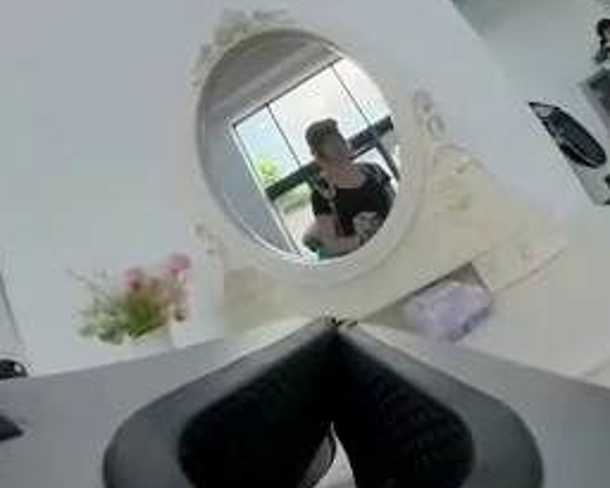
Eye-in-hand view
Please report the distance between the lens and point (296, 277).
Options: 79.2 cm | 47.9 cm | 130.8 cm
79.2 cm
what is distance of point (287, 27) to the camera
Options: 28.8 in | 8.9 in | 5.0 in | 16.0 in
28.8 in
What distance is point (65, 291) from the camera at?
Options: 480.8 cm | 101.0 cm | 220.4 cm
101.0 cm
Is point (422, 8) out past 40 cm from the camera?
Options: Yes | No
Yes
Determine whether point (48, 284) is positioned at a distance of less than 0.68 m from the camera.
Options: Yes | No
No
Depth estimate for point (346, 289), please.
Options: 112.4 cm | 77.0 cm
77.0 cm
